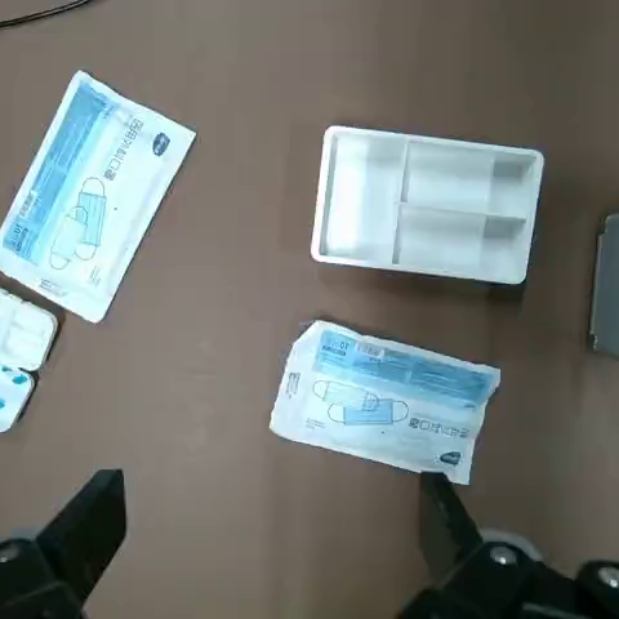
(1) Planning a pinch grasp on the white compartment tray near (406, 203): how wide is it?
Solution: Approx. 14.5 cm.
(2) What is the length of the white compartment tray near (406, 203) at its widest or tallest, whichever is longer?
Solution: Approx. 23.7 cm.
